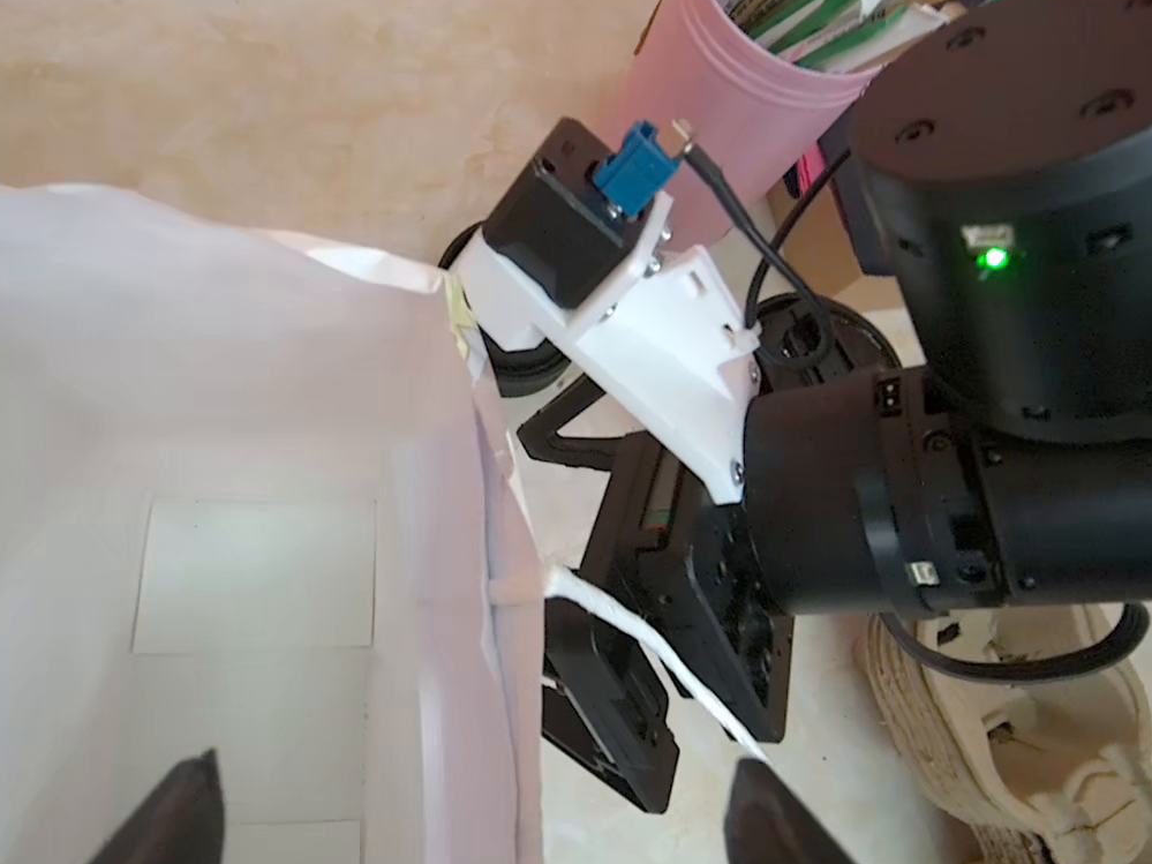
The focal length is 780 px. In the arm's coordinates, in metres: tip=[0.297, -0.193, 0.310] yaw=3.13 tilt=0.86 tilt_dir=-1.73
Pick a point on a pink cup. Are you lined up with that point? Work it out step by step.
Pink cup: pixel (754, 104)
Going straight down, the gripper lands at: (357, 717)
Offset right in the image ~ 0.171 m
Offset up in the image ~ 0.250 m
Image right, in the arm's axes = (cos(yaw), sin(yaw)) = (cos(3.13), sin(3.13)) = (-1.000, 0.012)
Image up, in the arm's axes = (-sin(yaw), cos(yaw)) = (-0.012, -1.000)
Move = offset right * image right + offset up * image up = 0.171 * (-1.000, 0.012) + 0.250 * (-0.012, -1.000) = (-0.174, -0.248) m
Goal = tip + move = (0.297, -0.193) + (-0.174, -0.248) = (0.123, -0.441) m
Distance to move = sqrt((-0.174)**2 + (-0.248)**2) = 0.303 m
Lined up (within 0.02 m)? 0.303 >= 0.02, so no
